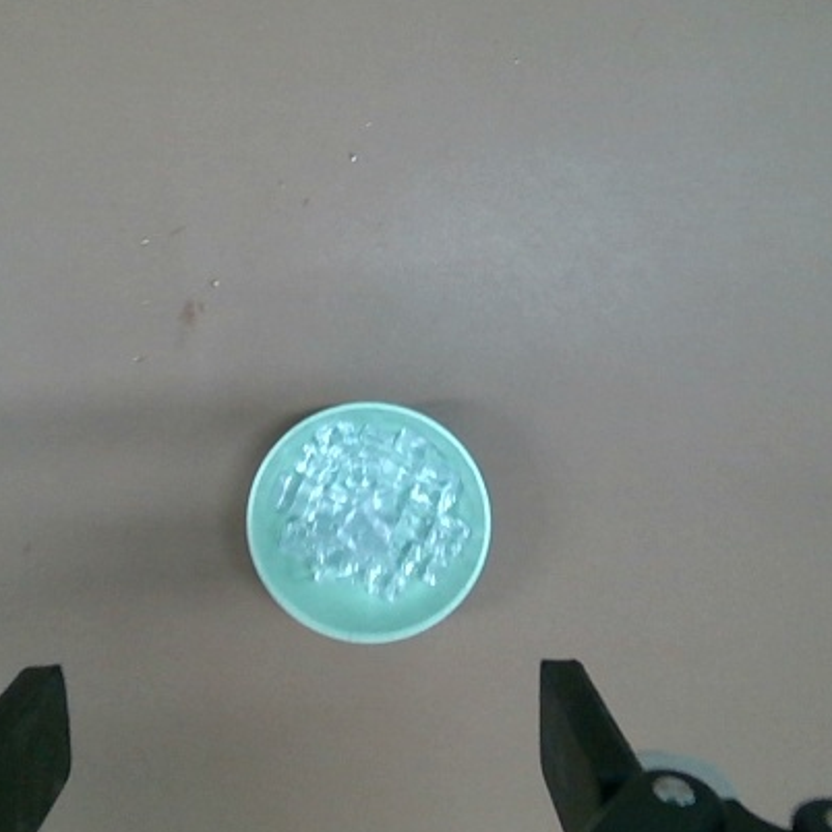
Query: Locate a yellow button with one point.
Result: Not visible.
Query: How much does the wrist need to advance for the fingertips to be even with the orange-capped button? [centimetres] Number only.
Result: Orange-capped button not found.
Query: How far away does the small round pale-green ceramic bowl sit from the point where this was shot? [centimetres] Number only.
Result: 47.1
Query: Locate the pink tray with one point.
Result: Not found.
